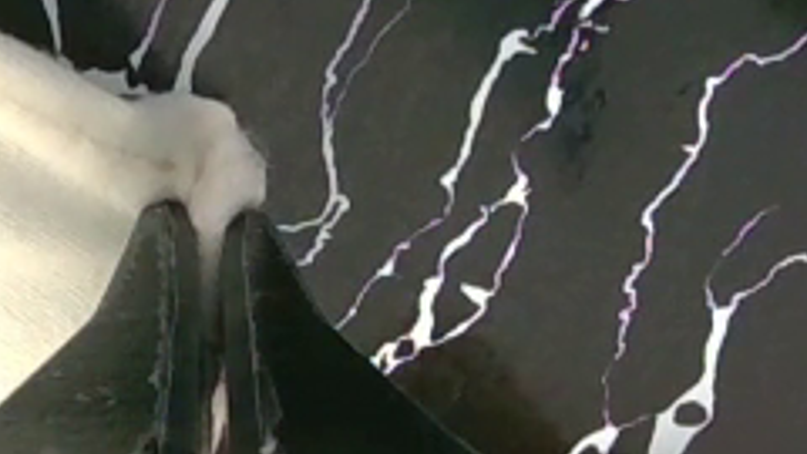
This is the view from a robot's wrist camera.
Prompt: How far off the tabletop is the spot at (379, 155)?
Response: 0.0 cm

